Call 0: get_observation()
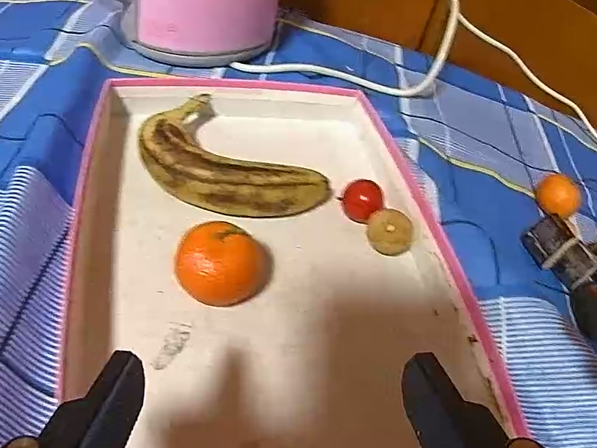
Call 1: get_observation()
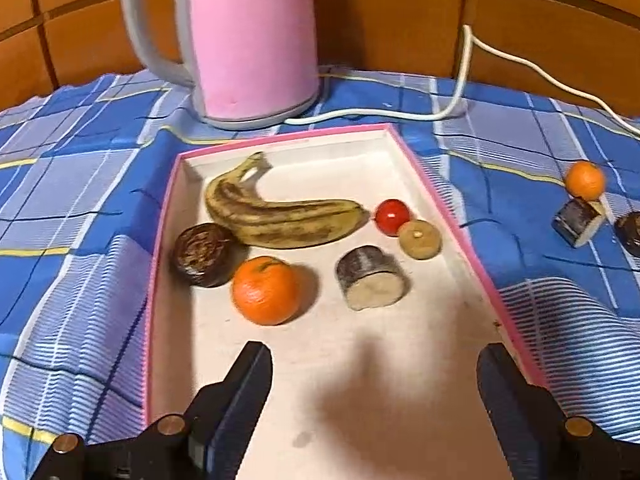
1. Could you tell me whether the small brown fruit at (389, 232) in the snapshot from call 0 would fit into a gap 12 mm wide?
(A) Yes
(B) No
(B)
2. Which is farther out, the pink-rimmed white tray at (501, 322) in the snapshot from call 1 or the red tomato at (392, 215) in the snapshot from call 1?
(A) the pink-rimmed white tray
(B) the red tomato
(B)
